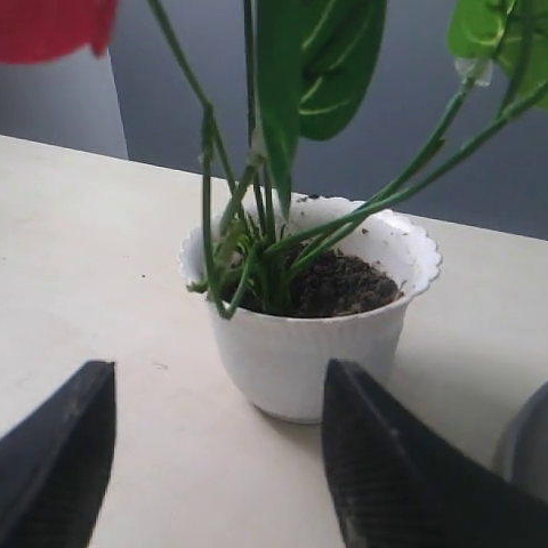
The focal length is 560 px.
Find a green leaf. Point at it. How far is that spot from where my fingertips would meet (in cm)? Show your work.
Where the fingertips would meet: pixel (221, 398), depth: about 12.0 cm
Green leaf: pixel (341, 29), depth: about 14.5 cm
Ahead = object depth - fingertip depth = 14.5 - 12.0 = 2.5 cm
Right of the fingertips: about 3.1 cm
Down from the fingertips: about -8.8 cm
Total distance = sqrt(ahead^2 + right^2 + down^2) = sqrt(2.5^2 + 3.1^2 + (-8.8)^2) = 9.7 cm
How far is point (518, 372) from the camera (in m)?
0.313
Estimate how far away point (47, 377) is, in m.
0.332
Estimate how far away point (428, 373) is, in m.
0.317
